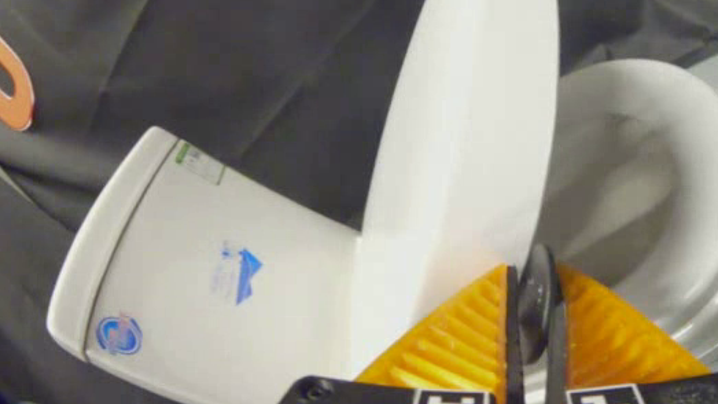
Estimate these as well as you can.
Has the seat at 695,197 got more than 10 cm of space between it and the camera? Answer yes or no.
yes
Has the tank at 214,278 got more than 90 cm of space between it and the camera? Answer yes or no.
no
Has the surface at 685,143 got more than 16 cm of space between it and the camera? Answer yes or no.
yes
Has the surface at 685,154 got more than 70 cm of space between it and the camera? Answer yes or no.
no
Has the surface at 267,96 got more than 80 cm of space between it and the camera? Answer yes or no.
yes
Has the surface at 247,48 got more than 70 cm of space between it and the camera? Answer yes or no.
yes
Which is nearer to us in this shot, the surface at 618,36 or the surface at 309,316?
The surface at 309,316 is in front.
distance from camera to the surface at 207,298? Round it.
Maybe 45 cm.
